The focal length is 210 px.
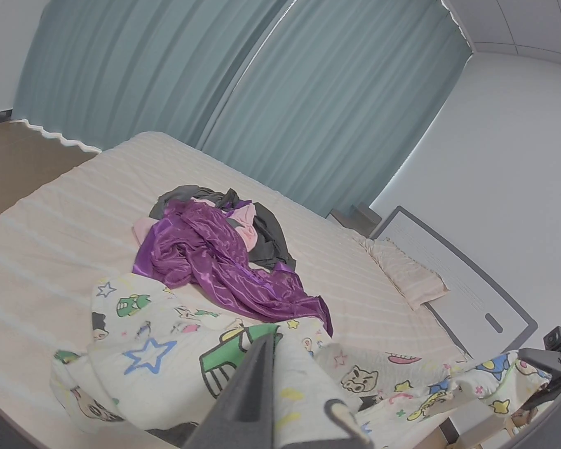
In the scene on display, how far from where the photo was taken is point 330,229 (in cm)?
146.4

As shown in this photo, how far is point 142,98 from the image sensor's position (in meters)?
1.16

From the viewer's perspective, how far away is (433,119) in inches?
69.53

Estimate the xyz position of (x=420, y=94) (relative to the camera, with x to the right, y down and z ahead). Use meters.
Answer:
(1.319, -1.217, 1.595)

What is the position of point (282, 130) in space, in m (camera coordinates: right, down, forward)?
(0.017, -0.712, 1.530)

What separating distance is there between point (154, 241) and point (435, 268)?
1.70 meters

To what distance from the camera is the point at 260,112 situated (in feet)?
4.66

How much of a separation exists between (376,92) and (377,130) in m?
0.33

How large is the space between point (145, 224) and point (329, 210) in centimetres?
183.3

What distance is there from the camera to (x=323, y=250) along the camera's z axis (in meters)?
1.00

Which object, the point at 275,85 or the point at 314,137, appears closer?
the point at 275,85

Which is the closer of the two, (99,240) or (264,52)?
(99,240)

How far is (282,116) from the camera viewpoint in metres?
1.47

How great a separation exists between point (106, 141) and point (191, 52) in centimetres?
88.5

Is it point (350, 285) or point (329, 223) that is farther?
point (329, 223)

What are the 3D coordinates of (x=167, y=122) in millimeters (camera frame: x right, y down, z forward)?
(-781, -709, 1281)

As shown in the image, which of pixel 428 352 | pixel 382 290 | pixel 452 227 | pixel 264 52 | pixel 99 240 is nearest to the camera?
pixel 99 240

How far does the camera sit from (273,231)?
670 mm

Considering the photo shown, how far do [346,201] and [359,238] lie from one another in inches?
22.44

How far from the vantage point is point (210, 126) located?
135.6 centimetres

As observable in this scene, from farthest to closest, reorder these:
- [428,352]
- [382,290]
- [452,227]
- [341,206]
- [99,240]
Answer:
[341,206] > [452,227] > [382,290] > [428,352] > [99,240]

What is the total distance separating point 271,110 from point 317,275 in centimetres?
123.6

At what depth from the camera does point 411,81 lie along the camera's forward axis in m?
1.51
